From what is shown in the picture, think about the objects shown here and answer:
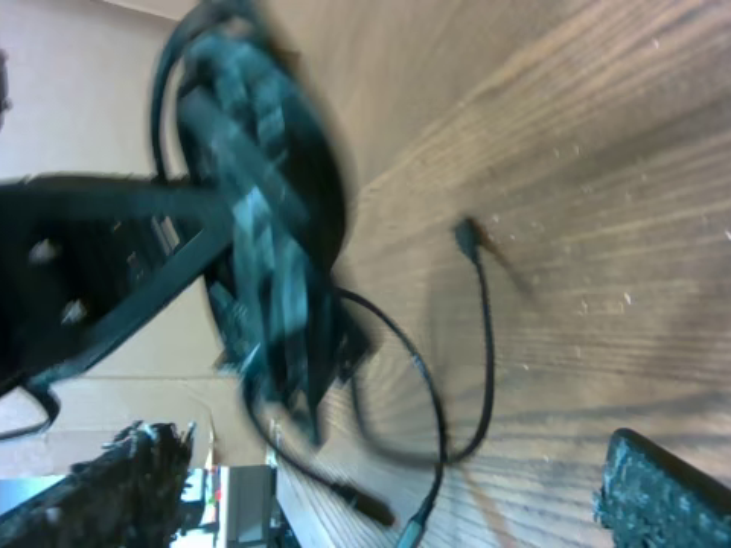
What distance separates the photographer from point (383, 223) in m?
0.433

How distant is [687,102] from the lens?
15.5 centimetres

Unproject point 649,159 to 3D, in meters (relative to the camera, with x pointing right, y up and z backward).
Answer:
(0.101, 0.041, -0.168)

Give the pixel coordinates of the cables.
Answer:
[262,215]

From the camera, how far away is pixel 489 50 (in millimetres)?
277

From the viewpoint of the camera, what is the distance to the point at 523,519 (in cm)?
22.5

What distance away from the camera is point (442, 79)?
334 mm

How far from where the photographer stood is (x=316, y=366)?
0.553 ft

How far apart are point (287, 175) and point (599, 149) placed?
0.127m

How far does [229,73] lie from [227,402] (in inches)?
31.45

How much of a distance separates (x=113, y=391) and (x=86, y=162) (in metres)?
0.382

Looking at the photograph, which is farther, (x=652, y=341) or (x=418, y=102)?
(x=418, y=102)

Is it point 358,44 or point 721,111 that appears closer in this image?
point 721,111

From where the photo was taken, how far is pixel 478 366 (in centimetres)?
26.9

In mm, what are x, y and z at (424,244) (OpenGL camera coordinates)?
(42, 21, -346)

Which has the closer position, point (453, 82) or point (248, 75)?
point (248, 75)

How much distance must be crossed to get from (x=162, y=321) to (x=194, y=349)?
0.226ft

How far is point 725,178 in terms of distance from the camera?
14.1 cm
